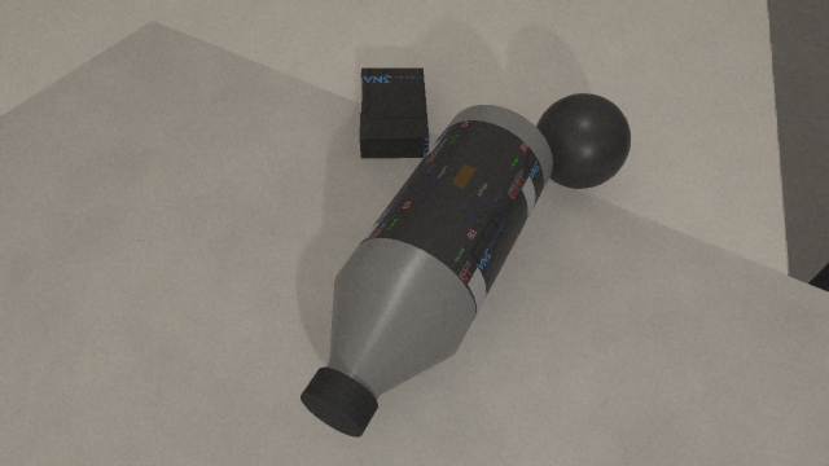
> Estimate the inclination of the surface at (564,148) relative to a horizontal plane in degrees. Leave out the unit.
64
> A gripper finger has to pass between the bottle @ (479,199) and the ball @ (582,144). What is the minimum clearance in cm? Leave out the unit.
1.0
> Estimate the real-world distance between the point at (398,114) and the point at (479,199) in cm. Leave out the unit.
12.7
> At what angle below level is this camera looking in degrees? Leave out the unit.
52
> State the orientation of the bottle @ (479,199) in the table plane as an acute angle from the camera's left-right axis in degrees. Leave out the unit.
62
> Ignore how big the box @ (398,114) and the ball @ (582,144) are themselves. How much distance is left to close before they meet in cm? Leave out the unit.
6.4
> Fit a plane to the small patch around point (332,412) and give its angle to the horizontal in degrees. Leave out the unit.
89
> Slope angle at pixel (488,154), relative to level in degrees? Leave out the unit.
10
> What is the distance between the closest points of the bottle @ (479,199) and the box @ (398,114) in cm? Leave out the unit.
1.8
